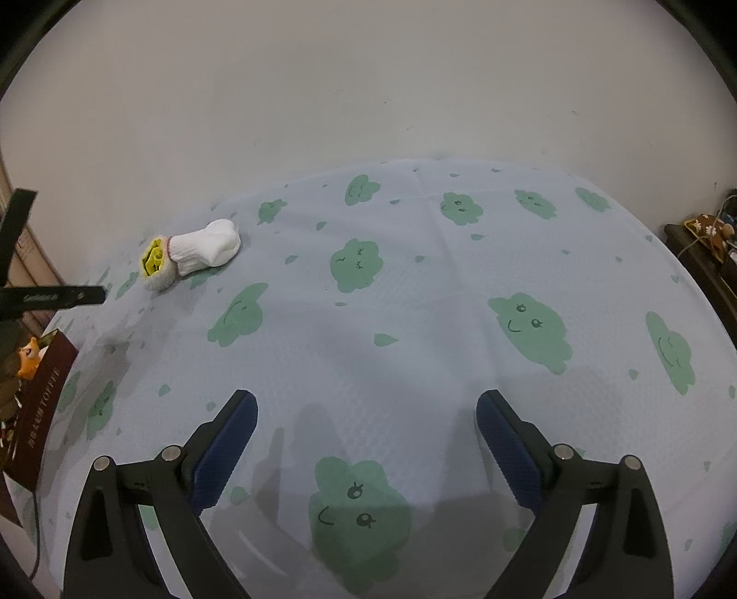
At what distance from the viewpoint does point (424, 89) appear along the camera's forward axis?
28.4 centimetres

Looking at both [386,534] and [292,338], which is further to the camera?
[292,338]

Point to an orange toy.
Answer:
(29,362)

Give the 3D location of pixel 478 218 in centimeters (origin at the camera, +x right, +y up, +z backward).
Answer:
(10.0, 8.4, -23.2)

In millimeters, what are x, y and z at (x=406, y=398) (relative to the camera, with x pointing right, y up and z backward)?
(20, -43, -136)

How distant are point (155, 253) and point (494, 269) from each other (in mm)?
342

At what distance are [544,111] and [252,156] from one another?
0.45 meters

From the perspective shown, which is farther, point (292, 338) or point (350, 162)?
point (350, 162)

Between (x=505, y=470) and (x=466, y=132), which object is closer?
(x=505, y=470)

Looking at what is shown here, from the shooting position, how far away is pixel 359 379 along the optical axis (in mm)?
149

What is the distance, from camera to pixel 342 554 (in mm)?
87

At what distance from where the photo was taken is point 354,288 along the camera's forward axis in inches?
8.05

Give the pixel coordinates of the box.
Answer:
[39, 406]

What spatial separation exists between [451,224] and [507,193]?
0.09 meters

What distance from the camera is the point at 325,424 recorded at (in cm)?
13.4

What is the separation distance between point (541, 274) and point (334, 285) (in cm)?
15.1

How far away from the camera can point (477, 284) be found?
0.18 m

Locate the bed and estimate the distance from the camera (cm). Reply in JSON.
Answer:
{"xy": [415, 286], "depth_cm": 19.3}

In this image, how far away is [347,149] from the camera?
1.203 ft

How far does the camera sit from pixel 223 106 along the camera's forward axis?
1.006 feet
